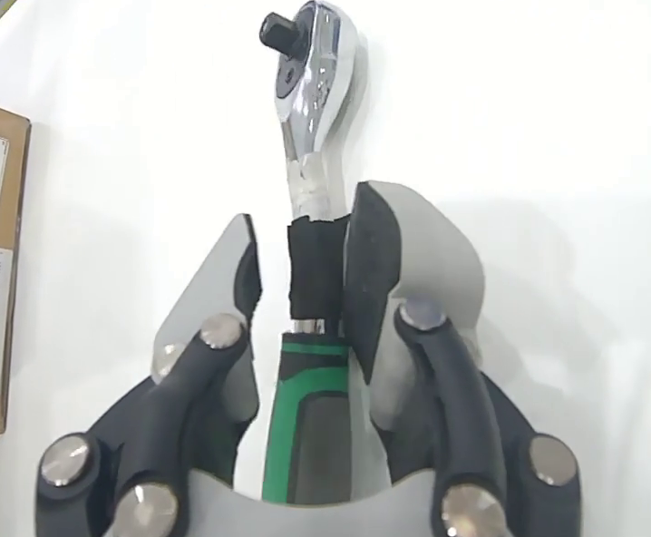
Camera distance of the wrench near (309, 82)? Estimated at 14.2 centimeters.
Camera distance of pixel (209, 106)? Estimated at 20.3 centimeters.
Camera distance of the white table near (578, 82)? Estimated at 11.7 centimeters.
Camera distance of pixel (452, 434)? Estimated at 7.1 centimeters.
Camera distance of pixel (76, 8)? Estimated at 30.2 centimeters.
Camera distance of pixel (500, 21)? Estimated at 13.0 centimeters.
